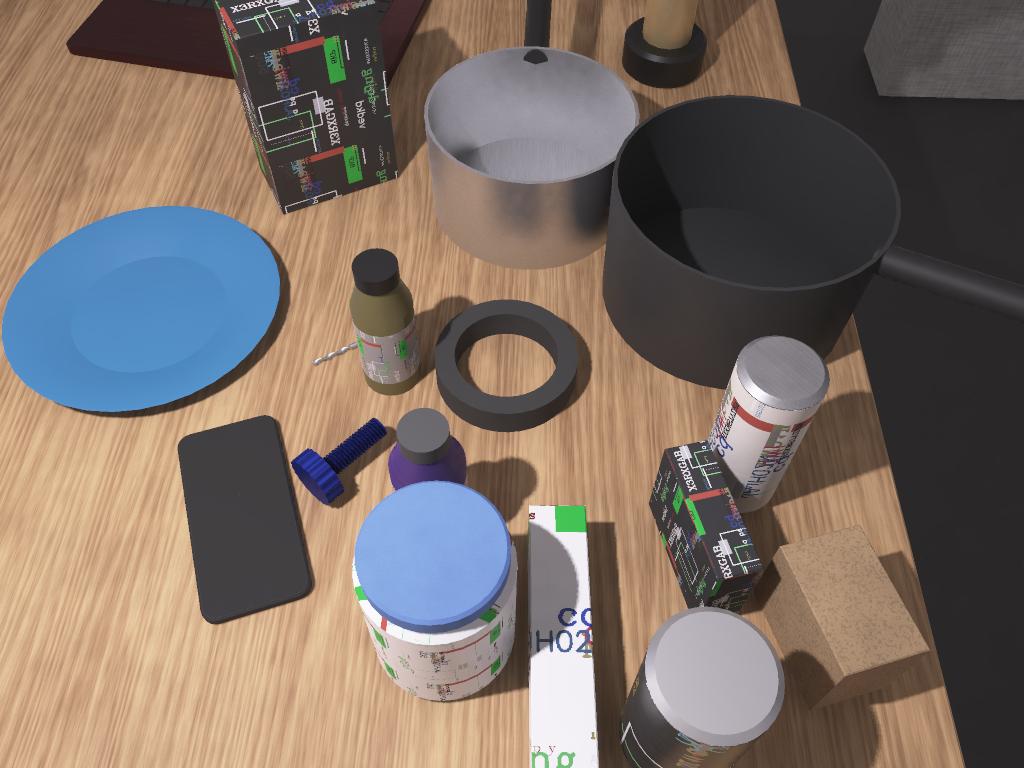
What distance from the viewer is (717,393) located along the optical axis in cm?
65.9

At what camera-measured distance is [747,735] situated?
0.402m

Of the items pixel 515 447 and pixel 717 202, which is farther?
pixel 717 202

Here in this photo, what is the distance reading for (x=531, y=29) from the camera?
75.8 cm

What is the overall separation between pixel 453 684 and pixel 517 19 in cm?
70.7

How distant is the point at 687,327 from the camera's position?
61.7cm

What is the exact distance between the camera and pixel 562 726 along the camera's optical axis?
1.563ft

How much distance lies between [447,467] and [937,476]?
4.386 ft

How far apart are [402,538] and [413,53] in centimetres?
61.0

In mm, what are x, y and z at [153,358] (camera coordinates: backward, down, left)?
(-667, -19, 270)

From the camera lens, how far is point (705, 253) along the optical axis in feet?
2.413

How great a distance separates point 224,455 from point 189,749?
19.2 centimetres

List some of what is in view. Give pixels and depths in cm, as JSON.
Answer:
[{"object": "phone", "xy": [242, 520], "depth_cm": 58.5}, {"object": "box", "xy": [312, 94], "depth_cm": 68.6}]

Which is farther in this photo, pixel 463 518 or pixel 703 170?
pixel 703 170

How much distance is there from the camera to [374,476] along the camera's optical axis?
61.5 centimetres

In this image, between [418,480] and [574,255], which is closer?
[418,480]

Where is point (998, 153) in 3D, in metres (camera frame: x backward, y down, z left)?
(-2.086, -0.544, -1.147)

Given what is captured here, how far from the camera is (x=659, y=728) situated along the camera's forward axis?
0.423m
